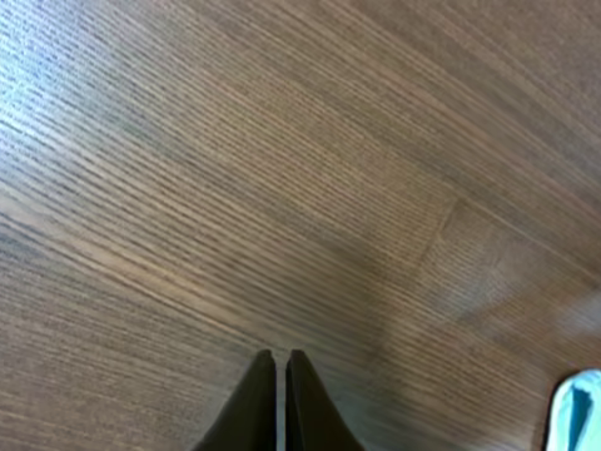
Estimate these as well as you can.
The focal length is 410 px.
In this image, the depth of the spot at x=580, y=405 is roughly 22 centimeters.
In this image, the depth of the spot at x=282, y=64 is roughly 16 centimeters.
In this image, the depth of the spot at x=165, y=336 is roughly 15 centimeters.
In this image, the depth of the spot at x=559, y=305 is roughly 21 centimeters.
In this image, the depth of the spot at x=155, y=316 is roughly 15 centimeters.
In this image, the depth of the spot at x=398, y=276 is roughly 18 centimeters.
